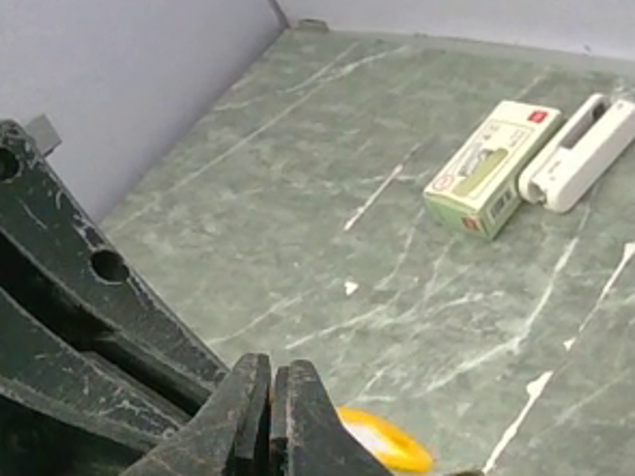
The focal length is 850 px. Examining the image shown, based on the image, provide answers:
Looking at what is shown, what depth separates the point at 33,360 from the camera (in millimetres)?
173

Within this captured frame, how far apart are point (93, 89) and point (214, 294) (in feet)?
0.91

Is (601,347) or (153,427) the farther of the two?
(601,347)

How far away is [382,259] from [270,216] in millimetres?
136

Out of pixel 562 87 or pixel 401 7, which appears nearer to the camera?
pixel 562 87

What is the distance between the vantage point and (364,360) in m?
0.61

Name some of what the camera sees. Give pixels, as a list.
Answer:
- yellow key (384, 440)

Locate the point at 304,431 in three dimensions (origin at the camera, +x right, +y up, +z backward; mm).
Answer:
(-2, -24, -104)

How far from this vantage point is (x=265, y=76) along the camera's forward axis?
92.7 centimetres

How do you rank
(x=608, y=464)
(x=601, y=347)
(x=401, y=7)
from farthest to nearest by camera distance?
(x=401, y=7) > (x=601, y=347) > (x=608, y=464)

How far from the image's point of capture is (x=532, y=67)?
75.3cm

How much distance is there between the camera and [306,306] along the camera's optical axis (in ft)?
2.20

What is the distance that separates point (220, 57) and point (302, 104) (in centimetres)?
15.2

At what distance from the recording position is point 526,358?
55.5 cm

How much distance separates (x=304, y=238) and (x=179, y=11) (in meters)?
0.33

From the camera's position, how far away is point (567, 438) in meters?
0.51

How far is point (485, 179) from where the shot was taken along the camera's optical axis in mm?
630

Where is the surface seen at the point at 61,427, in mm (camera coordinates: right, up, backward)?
(-53, -39, -173)
